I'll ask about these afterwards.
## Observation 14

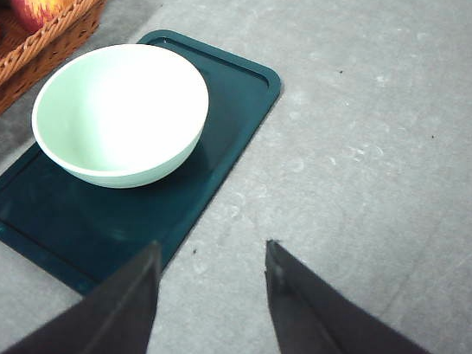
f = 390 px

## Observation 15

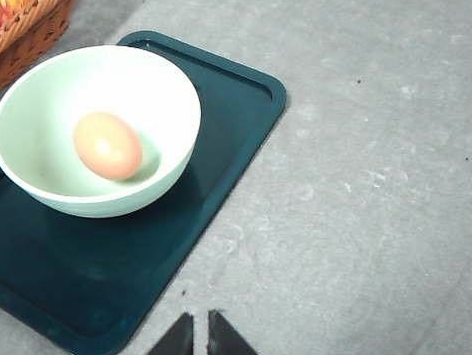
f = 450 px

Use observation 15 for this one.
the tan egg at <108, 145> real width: 53 millimeters.
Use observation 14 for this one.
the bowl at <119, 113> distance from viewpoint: 350 millimeters.
